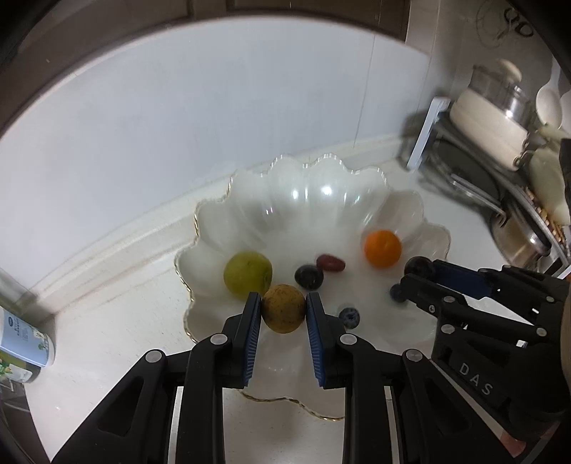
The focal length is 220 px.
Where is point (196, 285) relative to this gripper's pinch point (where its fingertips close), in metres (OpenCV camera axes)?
(-0.077, 0.004, 0.053)

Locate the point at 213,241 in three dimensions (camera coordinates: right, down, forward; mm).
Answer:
(-73, -1, 222)

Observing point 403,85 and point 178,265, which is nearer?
point 178,265

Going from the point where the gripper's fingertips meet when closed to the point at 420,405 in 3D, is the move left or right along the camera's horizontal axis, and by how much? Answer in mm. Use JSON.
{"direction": "right", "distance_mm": 41}

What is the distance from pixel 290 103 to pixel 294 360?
27.5 centimetres

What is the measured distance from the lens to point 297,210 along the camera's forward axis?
281mm

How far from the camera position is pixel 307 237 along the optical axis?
273 millimetres

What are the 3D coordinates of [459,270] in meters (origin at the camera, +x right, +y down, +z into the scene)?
(0.126, 0.020, 0.119)

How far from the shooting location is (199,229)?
208 mm

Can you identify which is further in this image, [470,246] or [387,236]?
[470,246]

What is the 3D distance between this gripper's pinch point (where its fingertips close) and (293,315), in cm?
2.0

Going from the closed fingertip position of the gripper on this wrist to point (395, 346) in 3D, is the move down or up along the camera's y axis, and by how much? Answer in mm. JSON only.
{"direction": "down", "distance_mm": 74}

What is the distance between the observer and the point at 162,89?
0.448 ft

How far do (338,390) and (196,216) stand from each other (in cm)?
20.6

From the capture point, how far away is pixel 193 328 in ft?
0.489

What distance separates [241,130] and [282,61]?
0.092 metres

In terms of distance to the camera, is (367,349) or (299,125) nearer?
(367,349)

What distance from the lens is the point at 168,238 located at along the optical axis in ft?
0.835

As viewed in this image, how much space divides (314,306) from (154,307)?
211 mm

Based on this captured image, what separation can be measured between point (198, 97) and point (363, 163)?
0.974ft

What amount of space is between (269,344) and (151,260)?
0.189 meters

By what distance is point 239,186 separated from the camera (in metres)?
0.244

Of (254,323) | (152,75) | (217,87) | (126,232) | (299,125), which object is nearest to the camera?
(254,323)

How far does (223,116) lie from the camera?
0.633 ft

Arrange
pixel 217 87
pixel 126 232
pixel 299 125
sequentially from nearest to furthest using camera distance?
pixel 217 87 < pixel 126 232 < pixel 299 125

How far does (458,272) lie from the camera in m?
0.119

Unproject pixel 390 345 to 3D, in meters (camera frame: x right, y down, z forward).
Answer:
(0.111, 0.107, 0.189)
